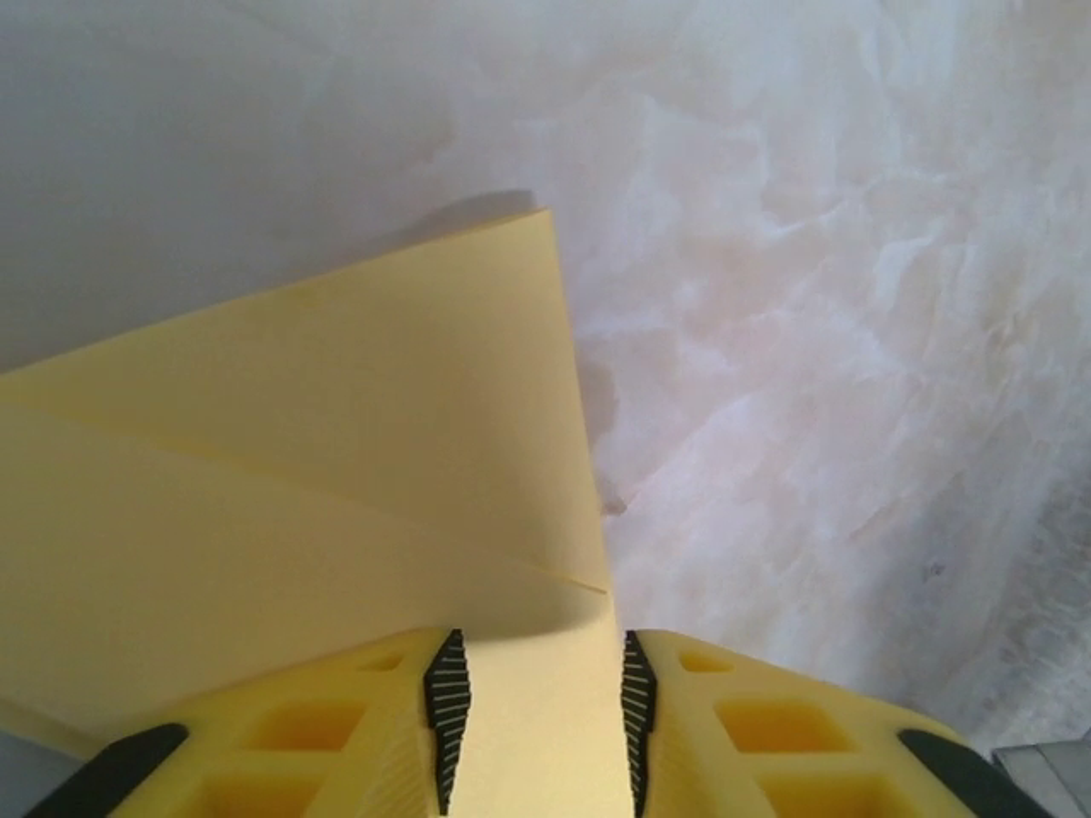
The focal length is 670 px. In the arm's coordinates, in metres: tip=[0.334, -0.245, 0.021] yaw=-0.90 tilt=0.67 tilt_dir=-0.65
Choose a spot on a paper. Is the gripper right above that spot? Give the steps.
Paper: at (290, 476)
Going straight down, the gripper lands at: (513, 637)
Error right in the picture ≈ -0.029 m
Error up in the picture ≈ 0.032 m
Picture right, in the arm's axes = (cos(yaw), sin(yaw)) = (cos(-0.90), sin(-0.90)) = (0.622, -0.783)
Picture up, in the arm's axes = (-sin(yaw), cos(yaw)) = (0.783, 0.622)
Move = error right × picture right + error up × picture up = -0.029 × (0.622, -0.783) + 0.032 × (0.783, 0.622) = (0.007, 0.043) m
Goal = tip + move = (0.334, -0.245) + (0.007, 0.043) = (0.341, -0.202) m
Distance to move = √(0.007² + 0.043²) = 0.044 m
Lined up (within 0.02 m)? 0.044 ≥ 0.02, so no
